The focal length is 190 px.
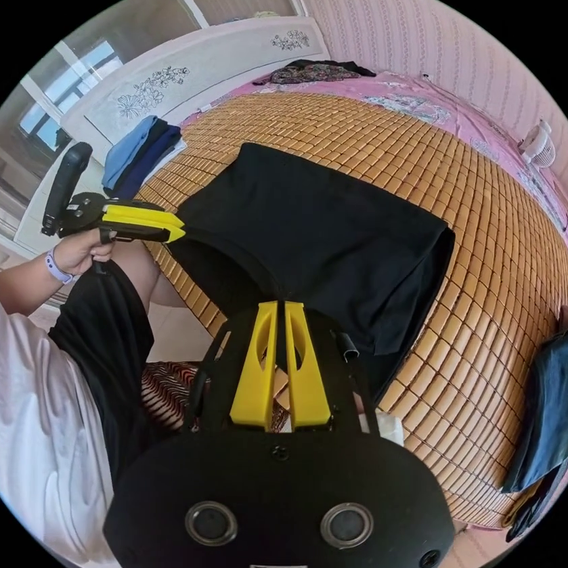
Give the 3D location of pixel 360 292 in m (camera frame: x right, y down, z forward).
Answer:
(0.084, 0.008, 0.197)

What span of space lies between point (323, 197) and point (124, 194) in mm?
600

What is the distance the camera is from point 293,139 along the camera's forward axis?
364 millimetres

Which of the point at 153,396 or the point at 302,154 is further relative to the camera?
the point at 302,154

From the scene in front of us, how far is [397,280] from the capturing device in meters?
0.192

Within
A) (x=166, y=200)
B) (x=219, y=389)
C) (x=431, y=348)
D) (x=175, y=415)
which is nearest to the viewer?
(x=219, y=389)

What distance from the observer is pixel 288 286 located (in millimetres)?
223

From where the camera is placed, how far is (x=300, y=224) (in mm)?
256

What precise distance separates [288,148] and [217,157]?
177mm

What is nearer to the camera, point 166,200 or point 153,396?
point 153,396

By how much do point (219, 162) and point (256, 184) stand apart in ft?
0.551

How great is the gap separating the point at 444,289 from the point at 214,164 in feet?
1.653

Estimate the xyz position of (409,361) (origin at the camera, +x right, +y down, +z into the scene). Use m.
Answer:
(0.141, 0.083, 0.171)

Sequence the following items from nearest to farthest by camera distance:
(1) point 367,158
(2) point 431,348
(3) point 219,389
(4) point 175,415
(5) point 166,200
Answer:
(3) point 219,389 → (2) point 431,348 → (4) point 175,415 → (1) point 367,158 → (5) point 166,200

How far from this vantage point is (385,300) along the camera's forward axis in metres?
0.189

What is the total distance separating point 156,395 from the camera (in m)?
0.235

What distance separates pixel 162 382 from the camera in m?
0.273

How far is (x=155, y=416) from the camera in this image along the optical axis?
0.204 m

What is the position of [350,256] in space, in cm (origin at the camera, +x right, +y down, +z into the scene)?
(7.9, -3.3, 21.7)

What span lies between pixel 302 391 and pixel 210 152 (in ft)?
1.867

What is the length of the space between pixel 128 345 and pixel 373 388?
371mm

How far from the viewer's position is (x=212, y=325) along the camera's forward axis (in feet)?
0.799

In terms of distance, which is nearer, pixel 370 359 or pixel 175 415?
pixel 370 359
